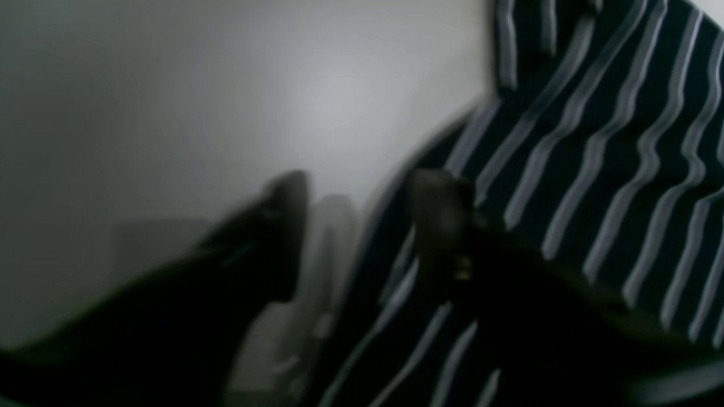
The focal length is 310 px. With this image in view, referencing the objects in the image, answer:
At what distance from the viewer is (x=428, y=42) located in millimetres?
179

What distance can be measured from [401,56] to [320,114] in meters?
0.058

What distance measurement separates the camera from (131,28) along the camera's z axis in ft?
0.630

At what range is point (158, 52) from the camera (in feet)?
0.622

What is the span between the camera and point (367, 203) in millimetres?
176

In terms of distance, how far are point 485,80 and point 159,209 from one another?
201 millimetres

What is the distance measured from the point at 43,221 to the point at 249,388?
0.159 metres

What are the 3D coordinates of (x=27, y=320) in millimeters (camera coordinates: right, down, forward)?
(-200, 70, 184)

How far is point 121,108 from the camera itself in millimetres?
189

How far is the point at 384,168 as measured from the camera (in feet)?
0.578

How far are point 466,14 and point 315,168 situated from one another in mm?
124

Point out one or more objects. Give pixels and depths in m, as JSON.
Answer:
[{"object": "striped fabric", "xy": [596, 169], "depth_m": 0.153}]

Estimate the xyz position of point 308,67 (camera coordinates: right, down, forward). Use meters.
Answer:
(-0.031, -0.079, 0.182)

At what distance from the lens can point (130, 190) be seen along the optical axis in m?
0.185

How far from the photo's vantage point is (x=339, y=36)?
0.183 meters
